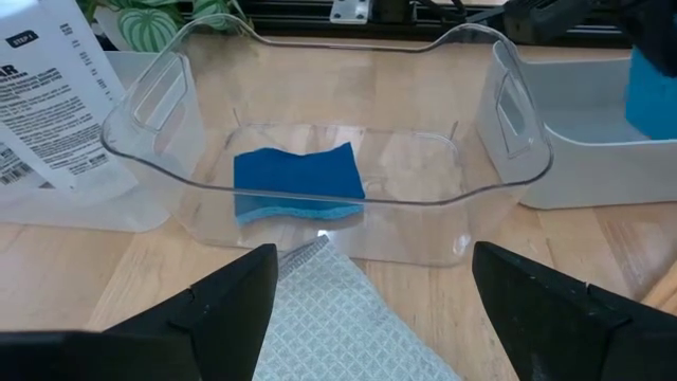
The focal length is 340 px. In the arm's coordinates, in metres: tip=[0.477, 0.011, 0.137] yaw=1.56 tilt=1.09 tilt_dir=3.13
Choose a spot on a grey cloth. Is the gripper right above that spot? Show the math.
Grey cloth: pixel (339, 322)
Where the gripper would land: (360, 364)
Gap right in the image ≈ -0.012 m
Gap up in the image ≈ 0.024 m
Image right, in the arm's axes = (cos(yaw), sin(yaw)) = (cos(1.56), sin(1.56)) = (0.011, 1.000)
Image up, in the arm's axes = (-sin(yaw), cos(yaw)) = (-1.000, 0.011)
Move = gap right × image right + gap up × image up = -0.012 × (0.011, 1.000) + 0.024 × (-1.000, 0.011) = (-0.024, -0.012) m
Goal = tip + move = (0.477, 0.011) + (-0.024, -0.012) = (0.453, -0.001) m
Distance to move = √((-0.024)² + (-0.012)²) = 0.027 m
Lined up (within 0.02 m)? 0.027 ≥ 0.02, so no
